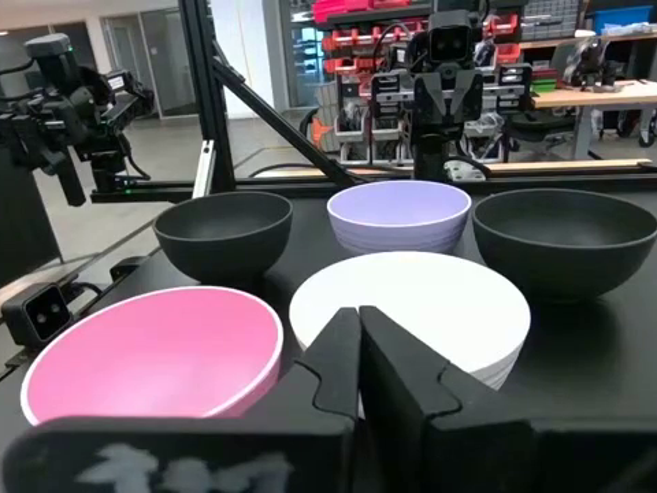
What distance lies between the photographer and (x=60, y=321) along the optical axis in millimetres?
411

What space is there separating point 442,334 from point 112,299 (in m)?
0.353

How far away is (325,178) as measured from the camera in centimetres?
76.6

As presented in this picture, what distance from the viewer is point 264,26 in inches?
183.72

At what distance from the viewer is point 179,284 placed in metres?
0.491

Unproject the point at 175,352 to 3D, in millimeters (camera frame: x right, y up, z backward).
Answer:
(-116, -81, -331)

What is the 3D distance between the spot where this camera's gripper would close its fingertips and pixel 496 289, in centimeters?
21.4

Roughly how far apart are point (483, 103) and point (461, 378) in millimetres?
549

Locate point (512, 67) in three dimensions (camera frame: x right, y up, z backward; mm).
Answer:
(215, 209, -524)

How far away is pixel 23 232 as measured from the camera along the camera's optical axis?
93.64 inches

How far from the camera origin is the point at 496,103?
54.7 centimetres

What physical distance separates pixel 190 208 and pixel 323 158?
0.941ft

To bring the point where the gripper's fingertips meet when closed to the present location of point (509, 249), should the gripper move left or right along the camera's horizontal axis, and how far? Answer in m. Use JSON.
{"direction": "right", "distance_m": 0.141}

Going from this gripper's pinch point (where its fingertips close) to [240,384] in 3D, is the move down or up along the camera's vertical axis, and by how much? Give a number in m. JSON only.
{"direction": "down", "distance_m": 0.078}

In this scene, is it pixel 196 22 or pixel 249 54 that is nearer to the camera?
pixel 196 22

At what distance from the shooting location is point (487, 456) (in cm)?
4.3

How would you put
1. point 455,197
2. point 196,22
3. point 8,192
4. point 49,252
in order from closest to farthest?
point 455,197 → point 196,22 → point 8,192 → point 49,252

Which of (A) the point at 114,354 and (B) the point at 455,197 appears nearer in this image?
(A) the point at 114,354

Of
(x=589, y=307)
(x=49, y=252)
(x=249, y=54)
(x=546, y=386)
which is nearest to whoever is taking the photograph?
(x=546, y=386)

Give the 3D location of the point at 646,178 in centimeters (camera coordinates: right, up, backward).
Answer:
(45.8, 9.7, -64.9)

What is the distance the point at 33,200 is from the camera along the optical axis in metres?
2.433

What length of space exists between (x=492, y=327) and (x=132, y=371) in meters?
0.250

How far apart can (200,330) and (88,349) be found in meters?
0.077

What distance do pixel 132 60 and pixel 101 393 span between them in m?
5.451

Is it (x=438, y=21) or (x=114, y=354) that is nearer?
(x=114, y=354)

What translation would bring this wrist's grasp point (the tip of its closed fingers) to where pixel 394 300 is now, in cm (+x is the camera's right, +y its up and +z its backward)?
(4.3, -2.1, -22.7)

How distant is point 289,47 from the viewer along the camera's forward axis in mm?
4762
